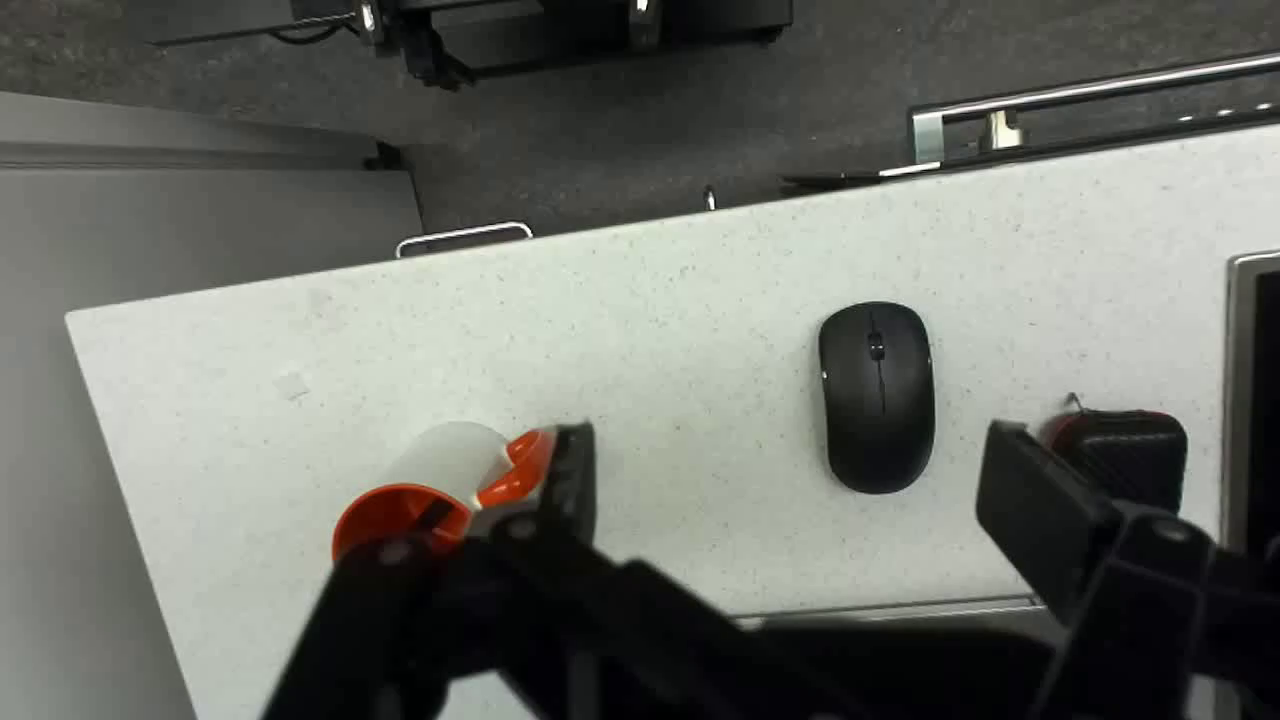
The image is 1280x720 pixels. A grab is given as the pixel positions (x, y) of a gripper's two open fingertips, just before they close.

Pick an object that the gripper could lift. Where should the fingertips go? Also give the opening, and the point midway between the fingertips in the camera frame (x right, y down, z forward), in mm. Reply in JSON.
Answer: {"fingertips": [[803, 405], [946, 392]], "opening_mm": 83, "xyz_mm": [136, 22, 435]}

